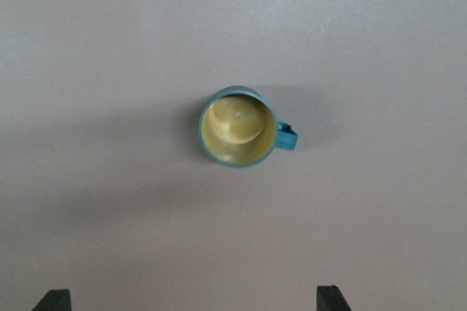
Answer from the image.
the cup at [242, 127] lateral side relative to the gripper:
Right
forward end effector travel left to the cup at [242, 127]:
372 mm
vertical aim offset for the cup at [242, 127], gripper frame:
Up by 35 mm
